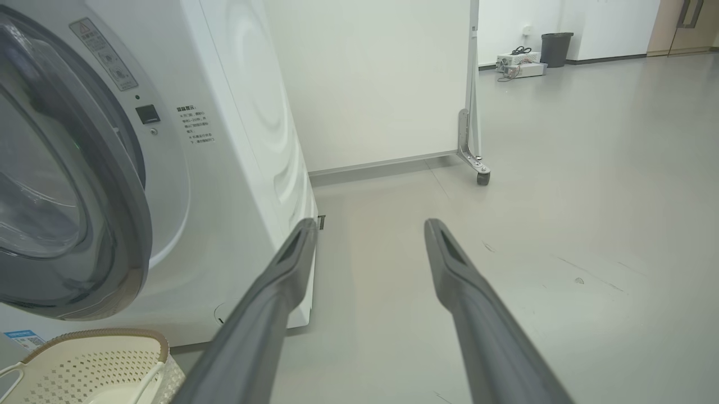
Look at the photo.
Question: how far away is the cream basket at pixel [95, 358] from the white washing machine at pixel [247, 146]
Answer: Approx. 51.0 centimetres.

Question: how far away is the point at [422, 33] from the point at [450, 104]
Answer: Approx. 24.6 centimetres.

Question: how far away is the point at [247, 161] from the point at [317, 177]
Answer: Approx. 90.3 centimetres.

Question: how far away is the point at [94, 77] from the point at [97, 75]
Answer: Approx. 0.5 centimetres.

